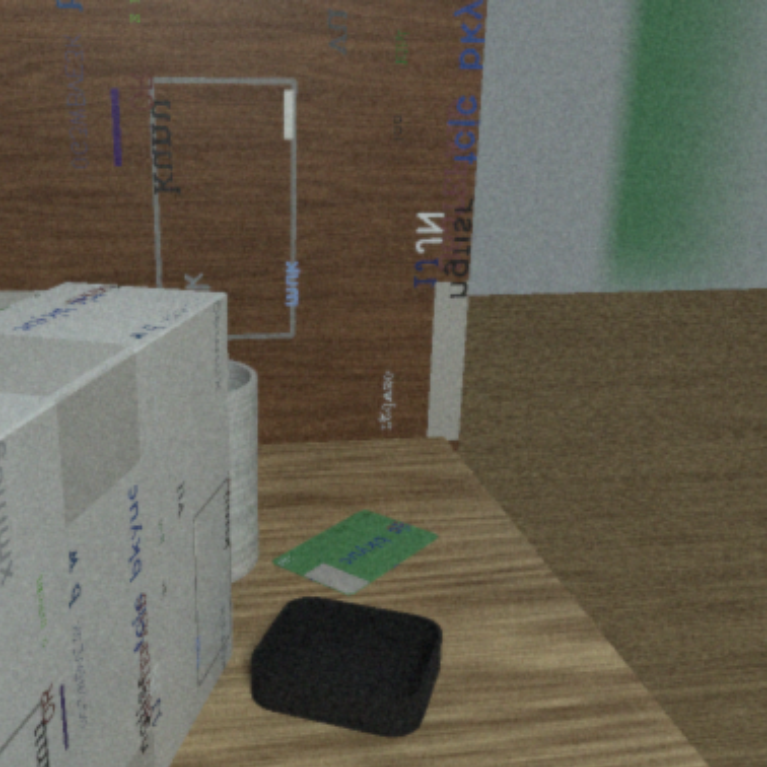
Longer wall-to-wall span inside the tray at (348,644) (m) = 0.070
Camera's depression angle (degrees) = 18
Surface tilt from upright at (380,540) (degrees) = 90
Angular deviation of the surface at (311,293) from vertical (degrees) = 0
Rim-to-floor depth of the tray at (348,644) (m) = 0.015
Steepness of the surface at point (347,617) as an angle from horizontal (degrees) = 90
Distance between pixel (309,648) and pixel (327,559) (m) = 0.086
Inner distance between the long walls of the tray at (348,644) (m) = 0.062
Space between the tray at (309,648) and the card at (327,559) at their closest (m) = 0.033
